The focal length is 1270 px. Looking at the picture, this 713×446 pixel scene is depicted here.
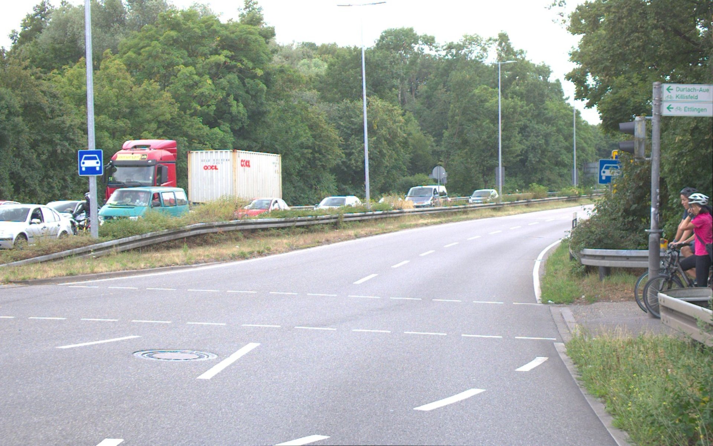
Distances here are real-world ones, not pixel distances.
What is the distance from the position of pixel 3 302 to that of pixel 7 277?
4093 mm

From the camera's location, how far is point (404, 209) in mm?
61263

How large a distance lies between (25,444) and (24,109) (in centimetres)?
5269

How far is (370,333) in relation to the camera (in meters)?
15.8

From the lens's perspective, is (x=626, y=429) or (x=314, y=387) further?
(x=314, y=387)

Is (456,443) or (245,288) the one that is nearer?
(456,443)

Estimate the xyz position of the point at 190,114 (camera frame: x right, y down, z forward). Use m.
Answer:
(-10.20, -6.45, 79.24)

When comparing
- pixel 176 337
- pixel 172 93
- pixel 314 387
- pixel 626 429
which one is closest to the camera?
pixel 626 429

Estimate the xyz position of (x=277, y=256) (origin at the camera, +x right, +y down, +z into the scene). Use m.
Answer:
(-1.98, 0.98, 32.89)

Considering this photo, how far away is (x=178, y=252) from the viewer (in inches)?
1279

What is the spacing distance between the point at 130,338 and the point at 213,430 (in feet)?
19.4

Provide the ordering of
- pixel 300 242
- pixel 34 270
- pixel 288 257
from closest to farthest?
pixel 34 270
pixel 288 257
pixel 300 242

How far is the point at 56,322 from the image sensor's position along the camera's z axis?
16.0 metres

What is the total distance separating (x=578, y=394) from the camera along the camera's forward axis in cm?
1106

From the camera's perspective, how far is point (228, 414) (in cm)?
948

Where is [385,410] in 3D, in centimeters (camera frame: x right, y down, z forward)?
(24, 148, 989)

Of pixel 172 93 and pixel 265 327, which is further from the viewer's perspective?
pixel 172 93

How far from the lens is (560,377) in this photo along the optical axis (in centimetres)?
1217

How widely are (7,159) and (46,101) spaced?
4.73m

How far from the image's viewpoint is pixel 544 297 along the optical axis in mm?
22956

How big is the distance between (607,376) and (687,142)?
43.2ft

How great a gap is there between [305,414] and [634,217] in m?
18.7

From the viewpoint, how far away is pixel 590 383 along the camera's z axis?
11794mm
